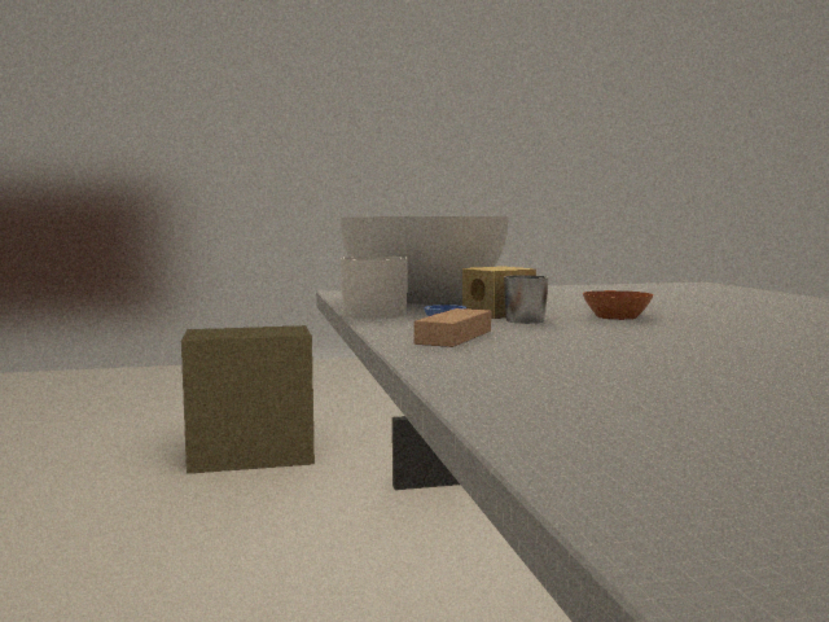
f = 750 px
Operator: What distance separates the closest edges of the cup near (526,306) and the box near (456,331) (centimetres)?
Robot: ~7 cm.
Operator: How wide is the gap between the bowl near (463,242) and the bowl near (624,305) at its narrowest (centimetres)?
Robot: ~16 cm.
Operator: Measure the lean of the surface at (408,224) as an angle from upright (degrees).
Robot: ~3 deg.
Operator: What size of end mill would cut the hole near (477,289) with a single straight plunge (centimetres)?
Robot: ~3 cm.
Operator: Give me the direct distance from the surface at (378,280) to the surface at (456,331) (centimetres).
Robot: ~23 cm.
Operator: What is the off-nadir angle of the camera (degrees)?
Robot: ~83 deg.
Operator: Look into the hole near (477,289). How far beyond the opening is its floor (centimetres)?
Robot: ~2 cm.
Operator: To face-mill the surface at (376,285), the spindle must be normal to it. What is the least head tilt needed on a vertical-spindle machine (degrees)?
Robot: ~88 deg.
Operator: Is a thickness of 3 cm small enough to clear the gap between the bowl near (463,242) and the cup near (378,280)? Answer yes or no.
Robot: No.
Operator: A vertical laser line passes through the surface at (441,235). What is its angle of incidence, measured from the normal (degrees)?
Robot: ~82 deg.
